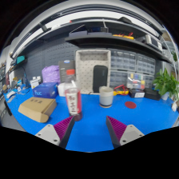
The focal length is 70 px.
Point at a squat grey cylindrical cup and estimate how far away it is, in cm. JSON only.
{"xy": [106, 97], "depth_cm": 43.7}
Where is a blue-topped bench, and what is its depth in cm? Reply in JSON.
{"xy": [96, 120], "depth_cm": 36.1}
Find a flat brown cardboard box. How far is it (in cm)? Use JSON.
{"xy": [37, 109], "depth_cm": 31.7}
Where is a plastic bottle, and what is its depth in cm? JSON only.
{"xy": [73, 101], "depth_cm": 30.4}
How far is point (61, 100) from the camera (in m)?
0.569
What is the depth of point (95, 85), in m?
0.662
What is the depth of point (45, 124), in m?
0.302
